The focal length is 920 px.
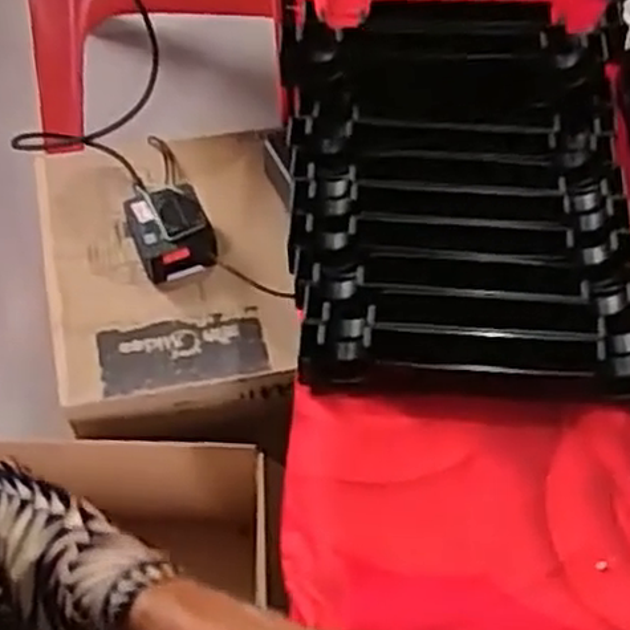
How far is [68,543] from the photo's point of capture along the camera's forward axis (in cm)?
40.0

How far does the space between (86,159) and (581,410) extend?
2.176ft

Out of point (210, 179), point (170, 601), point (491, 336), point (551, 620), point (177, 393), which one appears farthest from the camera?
point (210, 179)

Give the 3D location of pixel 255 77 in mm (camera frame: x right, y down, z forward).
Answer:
(-84, -334, 1326)

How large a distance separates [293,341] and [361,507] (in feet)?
1.36

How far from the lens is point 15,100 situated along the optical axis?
164.9 cm

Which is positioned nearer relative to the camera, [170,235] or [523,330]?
[523,330]

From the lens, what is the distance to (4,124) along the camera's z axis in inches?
66.14

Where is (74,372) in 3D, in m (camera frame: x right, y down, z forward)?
(-0.224, 0.054, 0.858)

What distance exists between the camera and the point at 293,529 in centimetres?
47.7

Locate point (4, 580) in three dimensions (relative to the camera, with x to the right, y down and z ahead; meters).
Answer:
(-0.139, 0.119, 0.406)

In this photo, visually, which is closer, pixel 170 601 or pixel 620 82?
pixel 170 601

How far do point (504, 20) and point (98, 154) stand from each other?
0.54m

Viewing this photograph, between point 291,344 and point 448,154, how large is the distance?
1.139 feet

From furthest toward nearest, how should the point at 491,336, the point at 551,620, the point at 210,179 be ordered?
the point at 210,179 → the point at 491,336 → the point at 551,620

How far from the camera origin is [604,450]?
0.49 metres

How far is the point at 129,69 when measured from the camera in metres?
1.33

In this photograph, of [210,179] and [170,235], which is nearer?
[170,235]

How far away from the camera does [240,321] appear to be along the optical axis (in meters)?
0.89

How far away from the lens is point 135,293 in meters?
0.91

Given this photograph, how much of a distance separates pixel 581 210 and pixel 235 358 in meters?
0.40

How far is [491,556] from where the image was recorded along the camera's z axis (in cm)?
45.7
